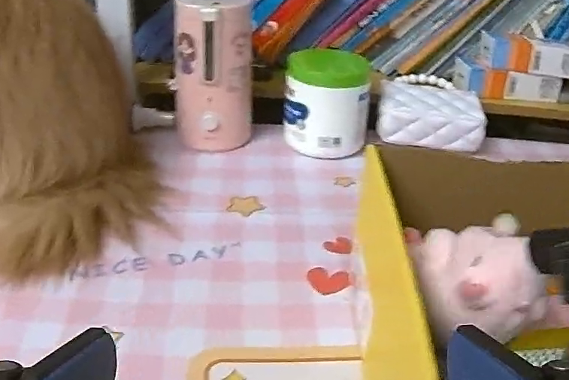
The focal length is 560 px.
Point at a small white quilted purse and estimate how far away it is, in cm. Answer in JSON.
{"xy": [430, 120], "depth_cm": 61.7}
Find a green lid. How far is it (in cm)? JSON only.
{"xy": [328, 69], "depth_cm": 58.4}
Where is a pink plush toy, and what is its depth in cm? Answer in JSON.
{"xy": [476, 281], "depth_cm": 28.0}
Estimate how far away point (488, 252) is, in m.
0.287
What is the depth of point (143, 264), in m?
0.446
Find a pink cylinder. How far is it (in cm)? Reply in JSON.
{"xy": [212, 71], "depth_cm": 56.7}
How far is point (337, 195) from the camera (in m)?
0.555
